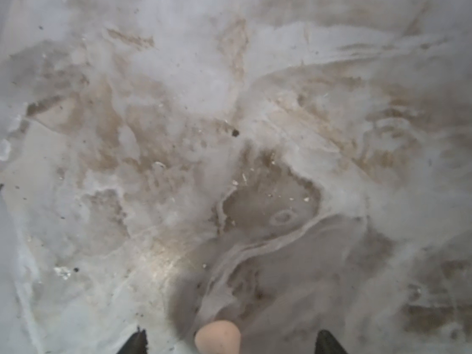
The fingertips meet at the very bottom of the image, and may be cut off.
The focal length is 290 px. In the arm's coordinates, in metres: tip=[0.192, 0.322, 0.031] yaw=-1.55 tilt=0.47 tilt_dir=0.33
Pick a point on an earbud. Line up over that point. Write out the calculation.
Earbud: at (217, 345)
Spot straight below the gripper: (234, 324)
Gap right in the image ≈ -0.005 m
Gap up in the image ≈ -0.006 m
Image right, in the arm's axes = (cos(yaw), sin(yaw)) = (cos(-1.55), sin(-1.55)) = (0.021, -1.000)
Image up, in the arm's axes = (-sin(yaw), cos(yaw)) = (1.000, 0.021)
Move = gap right × image right + gap up × image up = -0.005 × (0.021, -1.000) + (-0.006) × (1.000, 0.021) = (-0.006, 0.005) m
New position = tip + move = (0.192, 0.322) + (-0.006, 0.005) = (0.186, 0.327) m
Distance to move = √((-0.006)² + 0.005²) = 0.008 m
Lined up before the move (within 0.02 m)? 0.008 < 0.02, so yes
